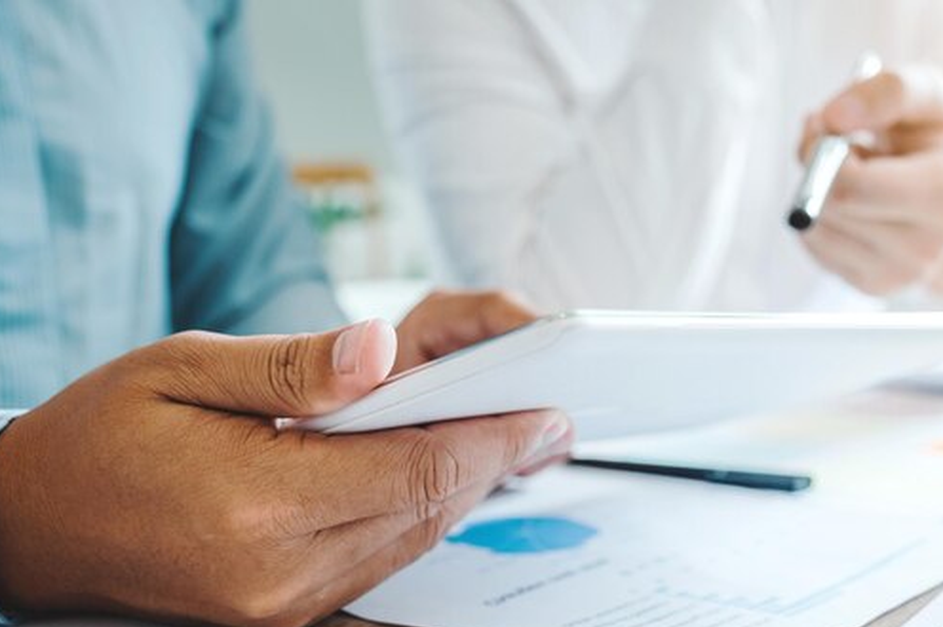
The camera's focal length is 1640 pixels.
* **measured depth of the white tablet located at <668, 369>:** 47.5 centimeters
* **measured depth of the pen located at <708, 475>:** 66.9 centimeters
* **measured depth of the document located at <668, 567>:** 54.4 centimeters
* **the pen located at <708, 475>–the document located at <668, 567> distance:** 13.0 centimeters
